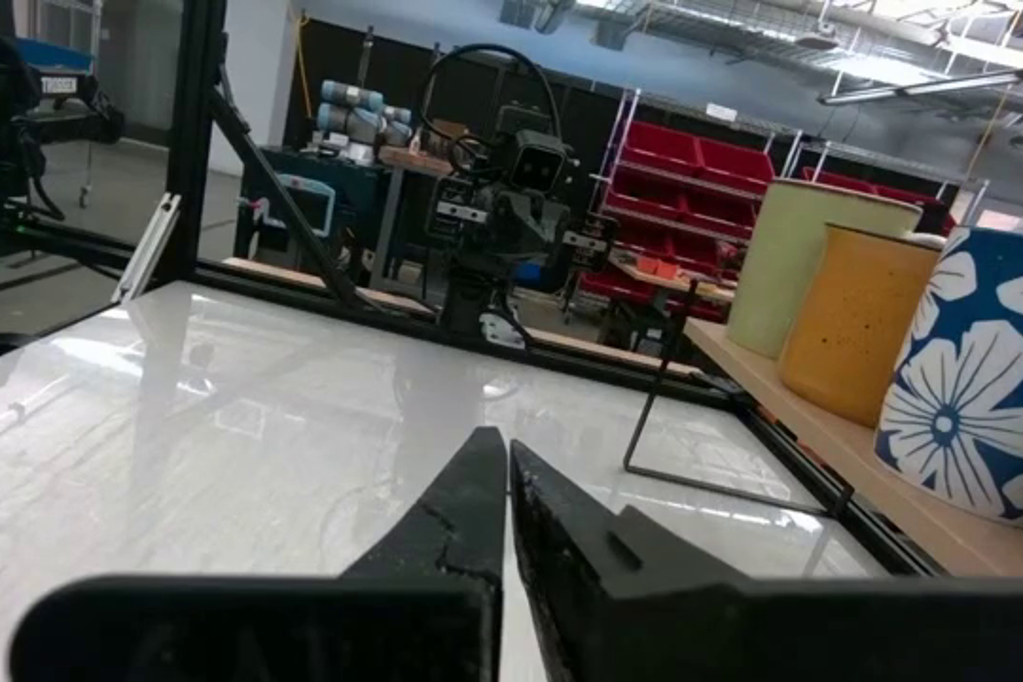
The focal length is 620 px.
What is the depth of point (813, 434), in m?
0.31
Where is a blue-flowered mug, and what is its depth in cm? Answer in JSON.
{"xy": [957, 434], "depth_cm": 23.6}
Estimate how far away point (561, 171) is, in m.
0.58
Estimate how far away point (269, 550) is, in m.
0.34
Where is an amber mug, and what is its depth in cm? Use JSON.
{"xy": [874, 273], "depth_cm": 30.7}
